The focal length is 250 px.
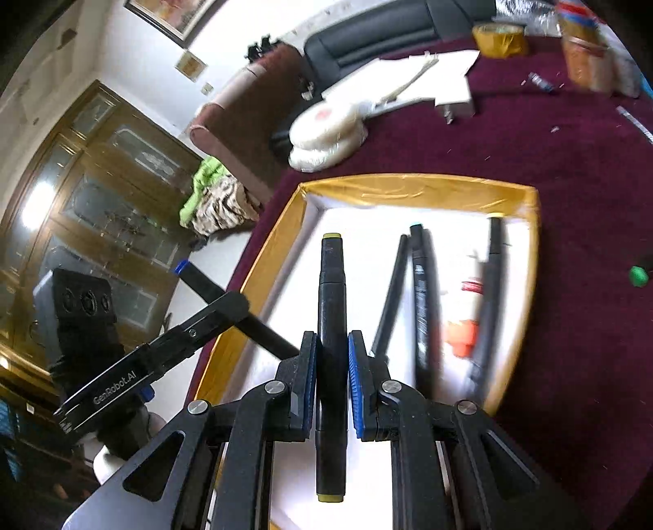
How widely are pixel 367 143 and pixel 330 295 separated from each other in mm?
254

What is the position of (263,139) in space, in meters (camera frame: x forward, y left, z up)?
(1.175, 0.349, 0.734)

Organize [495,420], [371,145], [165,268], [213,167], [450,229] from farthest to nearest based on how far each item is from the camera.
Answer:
[165,268], [213,167], [371,145], [450,229], [495,420]

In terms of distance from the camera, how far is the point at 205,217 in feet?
5.932

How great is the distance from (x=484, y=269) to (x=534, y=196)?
0.060 meters

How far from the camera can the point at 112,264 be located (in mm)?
1967

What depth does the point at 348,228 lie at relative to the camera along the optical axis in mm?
240

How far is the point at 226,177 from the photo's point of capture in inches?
66.64

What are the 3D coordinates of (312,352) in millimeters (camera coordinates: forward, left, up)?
(102, 7, -32)

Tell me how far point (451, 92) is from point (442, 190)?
17.3 centimetres

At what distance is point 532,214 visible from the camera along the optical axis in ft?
0.361

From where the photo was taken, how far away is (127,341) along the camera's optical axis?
2.130 m

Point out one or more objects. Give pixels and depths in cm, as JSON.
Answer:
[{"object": "yellow-rimmed tray", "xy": [408, 189], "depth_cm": 18.5}]

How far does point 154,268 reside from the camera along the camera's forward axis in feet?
7.776

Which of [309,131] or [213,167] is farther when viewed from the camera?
[213,167]

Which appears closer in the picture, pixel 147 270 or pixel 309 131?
pixel 309 131

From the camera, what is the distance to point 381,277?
19.5cm

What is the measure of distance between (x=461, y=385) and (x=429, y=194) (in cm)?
13.9
